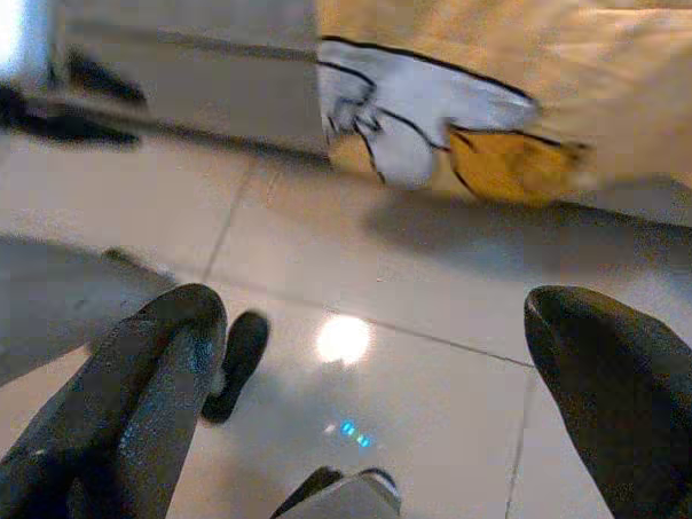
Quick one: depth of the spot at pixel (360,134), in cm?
The camera is 54.2 cm from the spot at pixel (360,134).
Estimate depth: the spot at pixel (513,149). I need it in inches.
18.9 in from the camera.
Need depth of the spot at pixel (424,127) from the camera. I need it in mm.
Depth: 501 mm.
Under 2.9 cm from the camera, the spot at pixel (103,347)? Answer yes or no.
no
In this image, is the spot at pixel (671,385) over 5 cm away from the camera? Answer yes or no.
yes
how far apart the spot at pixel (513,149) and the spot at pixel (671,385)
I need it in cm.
Around 45.5 cm, point to point.
